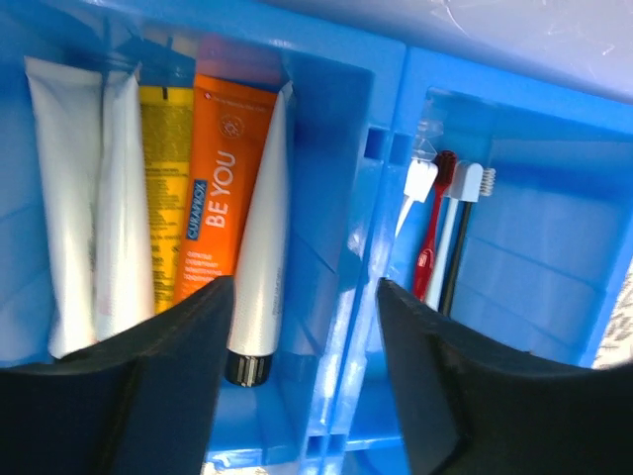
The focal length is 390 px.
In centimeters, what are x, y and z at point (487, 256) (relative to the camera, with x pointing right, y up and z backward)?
(12.7, -1.1, -27.5)

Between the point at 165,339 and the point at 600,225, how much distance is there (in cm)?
22.4

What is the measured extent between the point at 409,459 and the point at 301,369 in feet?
0.290

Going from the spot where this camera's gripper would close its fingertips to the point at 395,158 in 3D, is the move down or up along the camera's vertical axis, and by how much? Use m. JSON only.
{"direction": "up", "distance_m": 0.049}

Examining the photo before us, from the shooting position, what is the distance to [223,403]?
0.260 metres

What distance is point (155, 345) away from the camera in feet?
0.269

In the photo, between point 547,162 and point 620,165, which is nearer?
point 620,165

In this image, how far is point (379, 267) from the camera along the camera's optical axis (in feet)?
0.508

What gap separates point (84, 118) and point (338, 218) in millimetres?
135

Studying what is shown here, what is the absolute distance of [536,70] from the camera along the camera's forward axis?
0.165 metres

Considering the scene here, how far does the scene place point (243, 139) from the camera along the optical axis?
20.9 cm

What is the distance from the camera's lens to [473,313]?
28.2 centimetres

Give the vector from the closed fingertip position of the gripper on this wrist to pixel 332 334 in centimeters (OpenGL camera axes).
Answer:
(1.1, -2.1, -1.0)

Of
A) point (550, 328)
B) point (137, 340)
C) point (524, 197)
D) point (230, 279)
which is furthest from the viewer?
point (524, 197)

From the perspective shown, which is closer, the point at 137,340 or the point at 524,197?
the point at 137,340

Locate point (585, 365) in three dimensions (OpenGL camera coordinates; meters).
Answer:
(0.151, -0.068, -0.210)

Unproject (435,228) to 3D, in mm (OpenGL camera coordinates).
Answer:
(92, 9, -280)

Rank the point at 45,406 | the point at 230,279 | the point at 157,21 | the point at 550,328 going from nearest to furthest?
the point at 45,406
the point at 157,21
the point at 230,279
the point at 550,328

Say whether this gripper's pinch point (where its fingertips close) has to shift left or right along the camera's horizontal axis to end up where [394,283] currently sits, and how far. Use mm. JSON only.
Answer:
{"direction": "right", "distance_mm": 31}

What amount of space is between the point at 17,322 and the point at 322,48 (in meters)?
0.176

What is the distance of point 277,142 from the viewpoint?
0.654 feet

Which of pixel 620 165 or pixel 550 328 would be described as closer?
pixel 620 165

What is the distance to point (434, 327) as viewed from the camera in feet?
0.310

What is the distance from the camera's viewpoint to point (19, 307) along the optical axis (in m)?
0.173

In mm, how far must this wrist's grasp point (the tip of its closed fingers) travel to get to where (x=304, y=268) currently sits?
40

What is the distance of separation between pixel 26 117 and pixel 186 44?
0.080 meters
